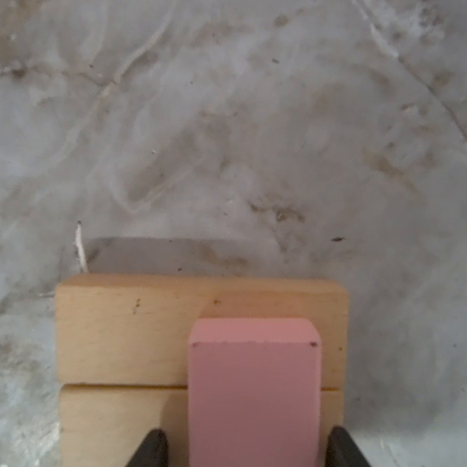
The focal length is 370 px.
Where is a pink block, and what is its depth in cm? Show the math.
Pixel: (253, 381)
Endpoints: (189, 443), (317, 445)
Size in the image = √((317 − 189)² + (445 − 443)²) = 128 px
Actual size ≈ 2.9 cm
Distance from the camera = focal length × actual size ÷ size in the image = 370 × 2.9 ÷ 128 = 8.4 cm
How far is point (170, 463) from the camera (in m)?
0.098
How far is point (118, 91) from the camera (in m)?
0.102
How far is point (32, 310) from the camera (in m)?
0.108
